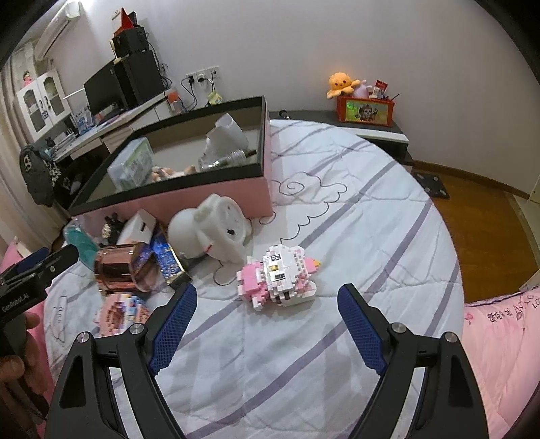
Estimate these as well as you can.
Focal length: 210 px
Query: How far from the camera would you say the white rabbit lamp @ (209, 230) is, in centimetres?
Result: About 14.5 cm
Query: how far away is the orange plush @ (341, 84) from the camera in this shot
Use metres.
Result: About 0.845 m
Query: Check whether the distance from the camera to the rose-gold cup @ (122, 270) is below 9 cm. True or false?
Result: False
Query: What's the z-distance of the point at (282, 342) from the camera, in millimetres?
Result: About 122 mm
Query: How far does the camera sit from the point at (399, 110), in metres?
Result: About 0.978 m
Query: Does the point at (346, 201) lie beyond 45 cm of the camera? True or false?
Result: False
